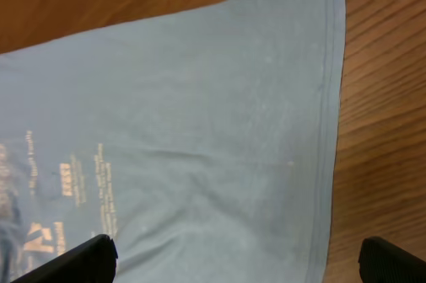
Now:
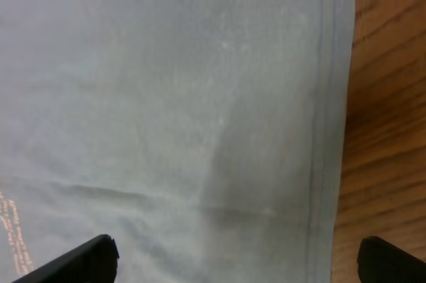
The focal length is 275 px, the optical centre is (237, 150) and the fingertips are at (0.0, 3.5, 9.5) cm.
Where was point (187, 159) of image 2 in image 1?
[239, 130]
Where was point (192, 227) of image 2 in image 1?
[238, 177]
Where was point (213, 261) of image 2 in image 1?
[251, 201]
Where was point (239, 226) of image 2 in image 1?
[271, 174]
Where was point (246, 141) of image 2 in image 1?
[279, 118]
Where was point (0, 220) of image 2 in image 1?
[96, 178]
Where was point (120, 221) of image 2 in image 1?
[187, 175]
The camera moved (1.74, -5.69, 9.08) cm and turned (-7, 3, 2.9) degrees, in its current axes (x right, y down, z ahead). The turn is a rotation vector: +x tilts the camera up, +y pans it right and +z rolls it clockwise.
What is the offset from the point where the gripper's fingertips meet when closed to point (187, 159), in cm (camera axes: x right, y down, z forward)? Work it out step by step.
In image 1: (239, 130)
Lens distortion: small
Without the rotation = (239, 130) rotated by (7, -3, -2.9) degrees = (223, 96)
Parallax in y = 96 - 159 = -63 px
Pixels from centre = 96 - 150 = -54 px
Depth = (focal length · move down - pixels from centre · move ahead) / parallax = (275 · (-5.69) - (-54) · 9.08) / (-63) = (-1564.75 - (-490.32)) / (-63) = -1074.43 / (-63) = 17.1 cm
Right of the camera = (x - centre x) · depth / focal length = (187 - 237) · 17.1 / 275 = -3.1 cm
Down from the camera = (y - centre y) · depth / focal length = (159 - 150) · 17.1 / 275 = 0.6 cm
From the fingertips = (right, down, depth) - fingertips = (-3.1, 0.6, 17.1) - (0.0, 3.5, 9.5) = (-3.1, -2.9, 7.6) cm
Between the fingers? no
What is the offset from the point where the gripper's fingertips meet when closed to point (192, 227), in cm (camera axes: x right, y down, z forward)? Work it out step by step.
In image 1: (238, 177)
Lens distortion: small
Without the rotation = (238, 177) rotated by (7, -3, -2.9) degrees = (224, 144)
Parallax in y = 144 - 227 = -83 px
Pixels from centre = 144 - 150 = -6 px
Depth = (focal length · move down - pixels from centre · move ahead) / parallax = (275 · (-5.69) - (-6) · 9.08) / (-83) = (-1564.75 - (-54.48)) / (-83) = -1510.27 / (-83) = 18.2 cm
Right of the camera = (x - centre x) · depth / focal length = (192 - 237) · 18.2 / 275 = -3.0 cm
Down from the camera = (y - centre y) · depth / focal length = (227 - 150) · 18.2 / 275 = 5.1 cm
From the fingertips = (right, down, depth) - fingertips = (-3.0, 5.1, 18.2) - (0.0, 3.5, 9.5) = (-3.0, 1.6, 8.7) cm
Between the fingers? no
